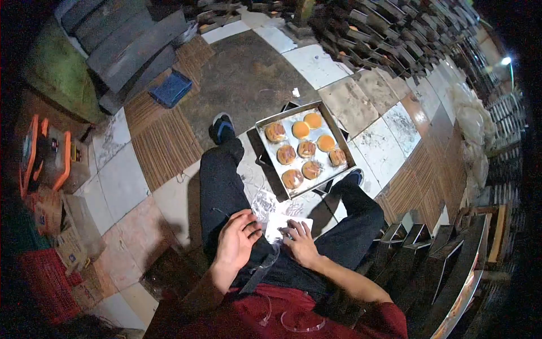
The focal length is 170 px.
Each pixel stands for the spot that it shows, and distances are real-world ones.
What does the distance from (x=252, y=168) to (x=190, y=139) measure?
392mm

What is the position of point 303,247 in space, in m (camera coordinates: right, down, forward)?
(0.094, 0.203, 0.417)

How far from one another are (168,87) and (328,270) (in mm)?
1271

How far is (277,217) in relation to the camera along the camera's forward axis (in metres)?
0.54

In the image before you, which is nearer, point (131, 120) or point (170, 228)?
point (170, 228)

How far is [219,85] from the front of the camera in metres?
0.98

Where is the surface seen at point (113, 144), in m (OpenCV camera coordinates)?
(-1.043, -0.173, 0.811)

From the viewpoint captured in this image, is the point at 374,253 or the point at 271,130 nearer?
the point at 374,253

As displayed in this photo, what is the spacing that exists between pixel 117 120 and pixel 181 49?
2.304 ft

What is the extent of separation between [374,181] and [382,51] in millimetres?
1025

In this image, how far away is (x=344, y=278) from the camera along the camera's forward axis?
0.34 m

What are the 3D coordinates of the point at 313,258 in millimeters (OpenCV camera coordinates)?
(120, 231, 400)

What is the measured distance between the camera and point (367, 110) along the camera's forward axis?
3.469 feet

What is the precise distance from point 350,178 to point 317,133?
319mm

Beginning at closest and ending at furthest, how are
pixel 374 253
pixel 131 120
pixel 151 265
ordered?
pixel 374 253, pixel 151 265, pixel 131 120

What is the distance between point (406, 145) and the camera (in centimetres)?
104.7

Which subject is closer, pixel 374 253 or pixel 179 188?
pixel 374 253

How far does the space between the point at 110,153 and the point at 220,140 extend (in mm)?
823

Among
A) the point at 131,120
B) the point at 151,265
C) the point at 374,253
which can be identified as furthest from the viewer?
the point at 131,120

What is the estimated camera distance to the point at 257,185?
898 mm

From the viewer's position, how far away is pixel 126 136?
83.7 centimetres

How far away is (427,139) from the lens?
110.7 centimetres

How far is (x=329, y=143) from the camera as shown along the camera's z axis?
882 millimetres
